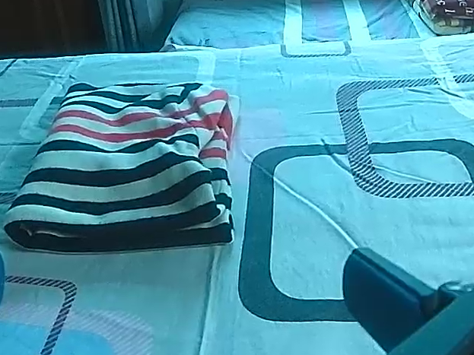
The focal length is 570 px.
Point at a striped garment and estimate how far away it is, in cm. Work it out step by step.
Pixel: (132, 161)
Endpoints: (30, 169), (226, 166)
Span in the image = √((226 − 30)² + (169 − 166)²) = 196 px
Real span ≈ 19.7 cm
Distance = focal length × real span / span in the image = 570 × 19.7 / 196 = 57.3 cm
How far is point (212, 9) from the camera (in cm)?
195.3
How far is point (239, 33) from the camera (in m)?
1.721
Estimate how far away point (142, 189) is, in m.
0.534
